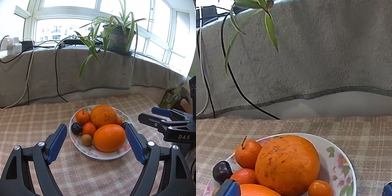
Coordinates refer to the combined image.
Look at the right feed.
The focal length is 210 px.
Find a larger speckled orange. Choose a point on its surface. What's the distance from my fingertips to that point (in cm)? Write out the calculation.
Where the fingertips would meet: pixel (311, 185), depth ≈ 12.9 cm
Larger speckled orange: pixel (287, 166), depth ≈ 19.9 cm
Forward = object depth − fingertip depth = 19.9 − 12.9 = 7.0 cm
Right of the fingertips ≈ -2.3 cm
Down from the fingertips ≈ 0.1 cm
Total distance = √(forward² + right² + down²) = √(7.0² + (-2.3)² + 0.1²) = 7.4 cm
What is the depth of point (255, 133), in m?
0.360
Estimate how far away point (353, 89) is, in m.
0.322
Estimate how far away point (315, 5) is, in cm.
25.3
